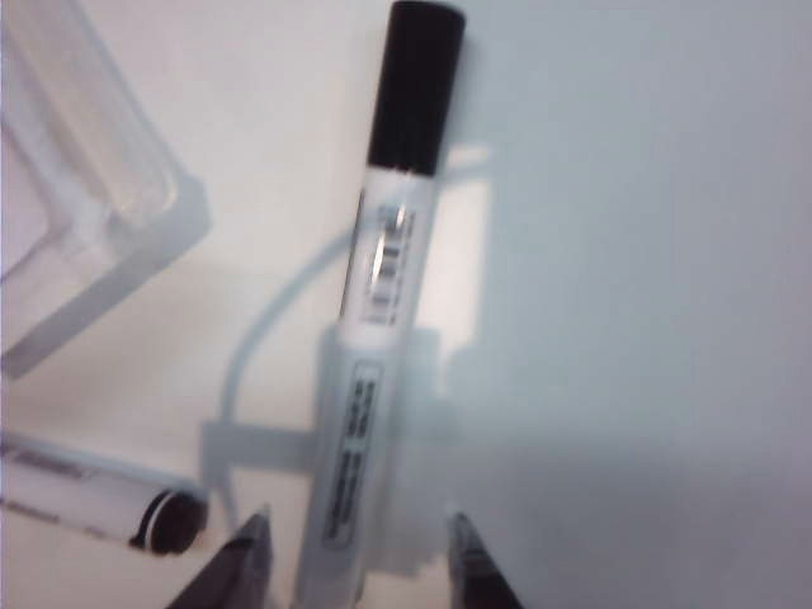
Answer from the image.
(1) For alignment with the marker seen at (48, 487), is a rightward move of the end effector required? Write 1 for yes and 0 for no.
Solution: 0
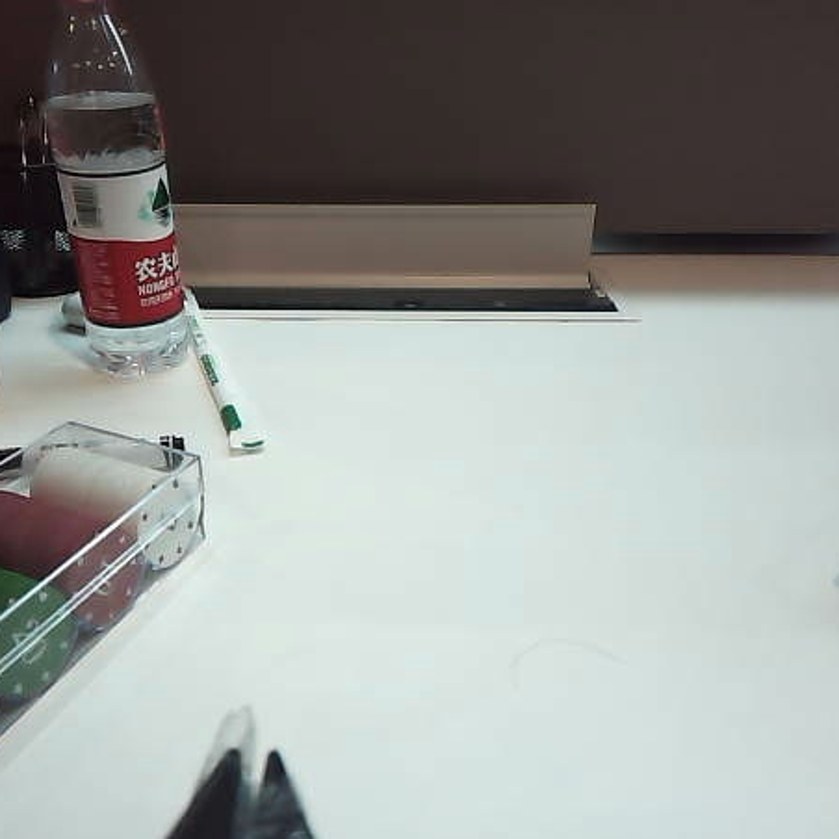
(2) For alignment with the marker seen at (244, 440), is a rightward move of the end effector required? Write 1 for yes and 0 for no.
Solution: 0
